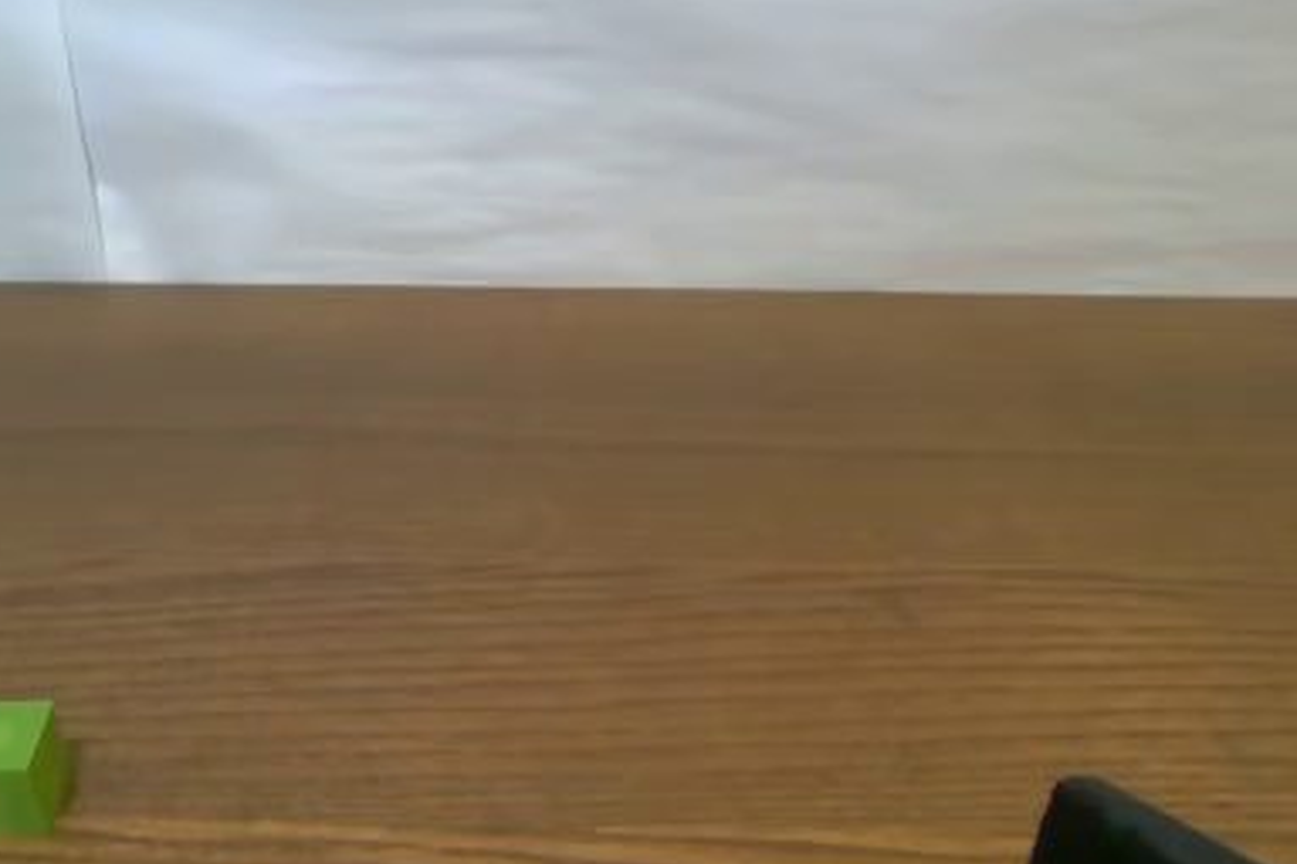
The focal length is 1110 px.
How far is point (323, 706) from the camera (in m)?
0.348
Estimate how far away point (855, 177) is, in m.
0.582
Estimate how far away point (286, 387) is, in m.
0.520
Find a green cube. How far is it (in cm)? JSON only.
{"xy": [1, 753], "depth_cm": 29.6}
